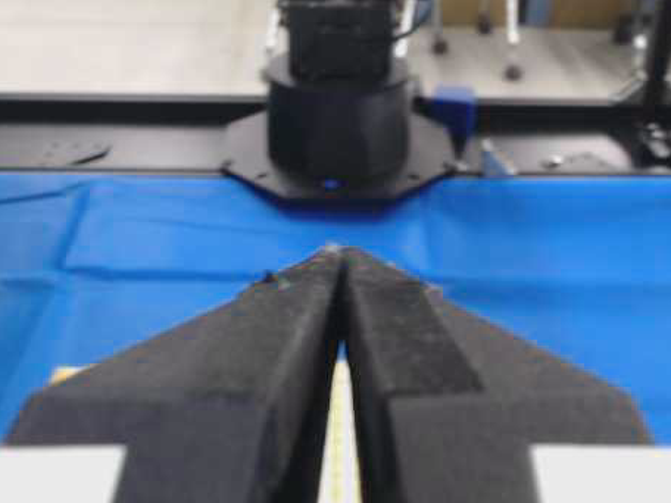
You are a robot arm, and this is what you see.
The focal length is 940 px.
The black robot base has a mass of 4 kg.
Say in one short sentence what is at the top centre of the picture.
It is a black robot base with a round column on a flat plate.
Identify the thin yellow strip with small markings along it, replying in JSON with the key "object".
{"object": "measuring tape"}
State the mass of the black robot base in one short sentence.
The black robot base has a mass of 4 kg.
Distance between pixel (334, 97) and the spot seen at (337, 483) please
Answer in cm.
34 centimeters
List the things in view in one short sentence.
In view are black gripper fingers, a blue covering, a yellow measuring strip, a black robot base, a black rail and some caster wheels.
